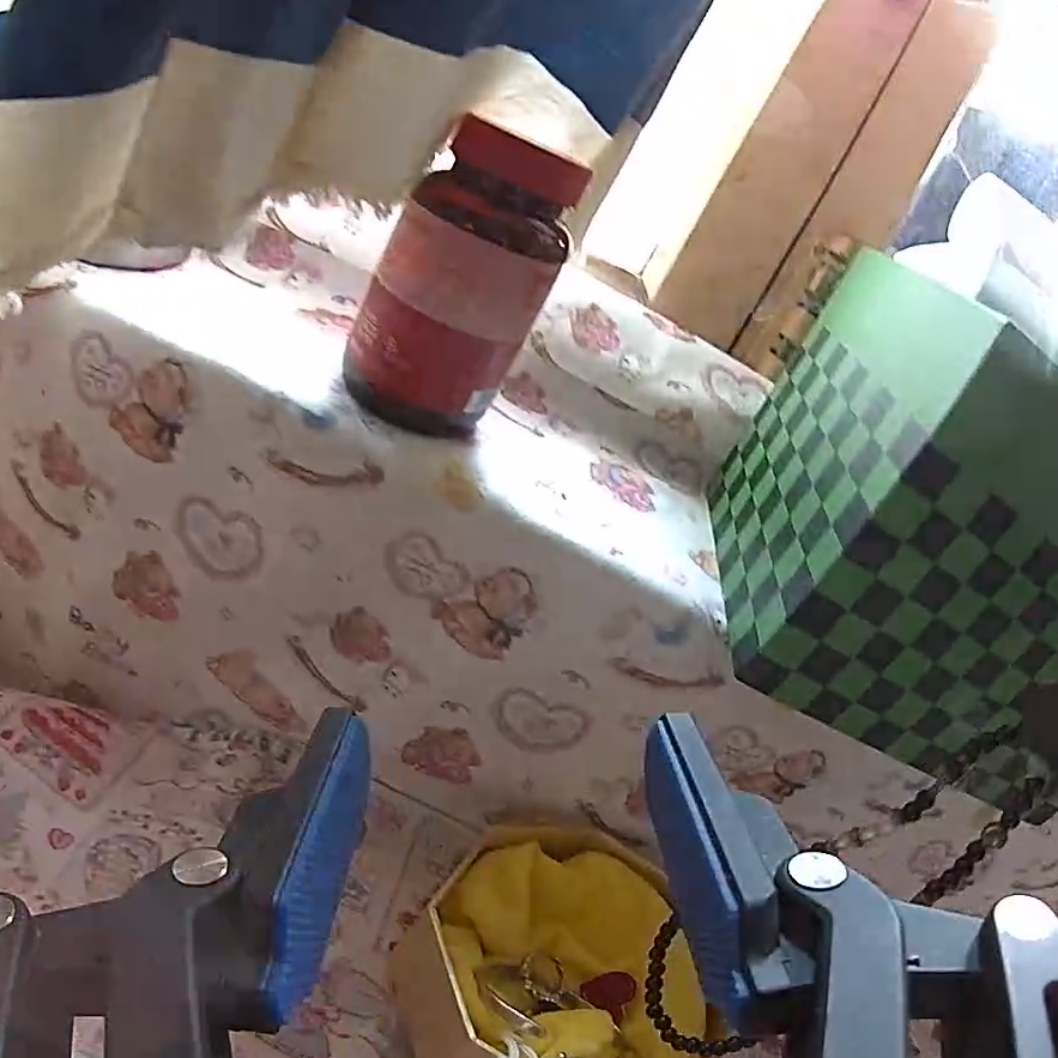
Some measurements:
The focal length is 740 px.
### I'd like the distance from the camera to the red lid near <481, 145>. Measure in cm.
Depth: 19.9 centimeters.

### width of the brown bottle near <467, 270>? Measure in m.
Roughly 0.053 meters.

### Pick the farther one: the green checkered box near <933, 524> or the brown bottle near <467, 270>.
The brown bottle is farther.

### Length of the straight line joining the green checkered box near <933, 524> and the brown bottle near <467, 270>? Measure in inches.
Around 6.1 inches.

